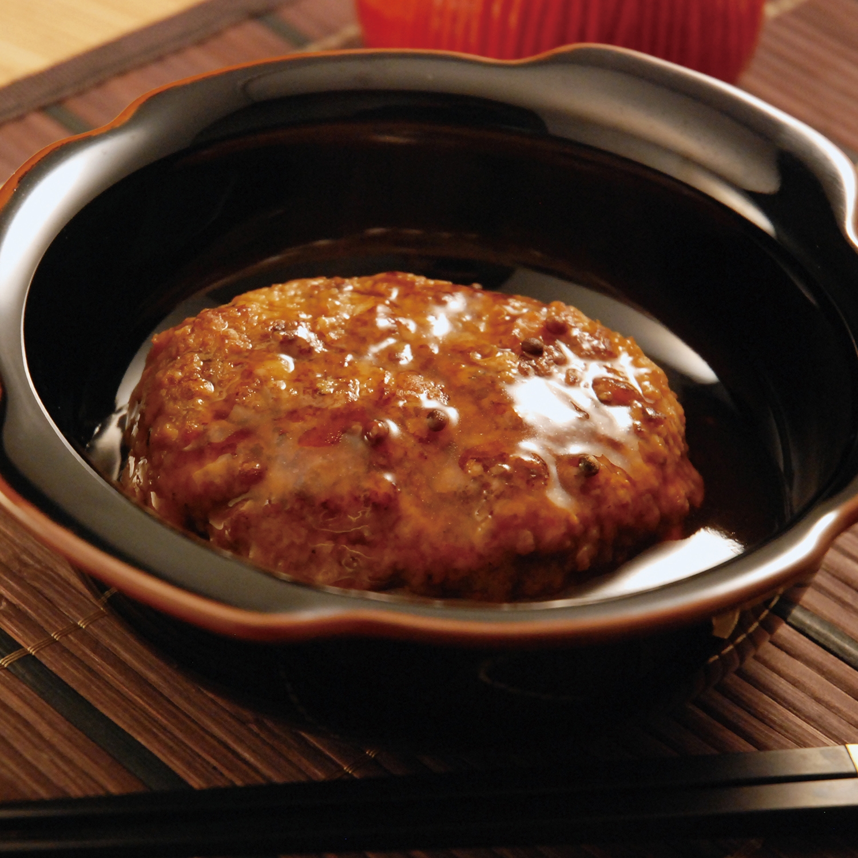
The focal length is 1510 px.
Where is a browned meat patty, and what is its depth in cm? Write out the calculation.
Pixel: (408, 436)
Opposite edges: (130, 414), (691, 466)
Span in the image = √((691 - 130)² + (466 - 414)²) = 563 px
Actual span ≈ 10.3 cm
Depth = focal length · actual span / span in the image = 1510 · 10.3 / 563 = 27.6 cm
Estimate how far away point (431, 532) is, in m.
0.265
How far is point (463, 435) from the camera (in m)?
0.275
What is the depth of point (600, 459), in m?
0.278
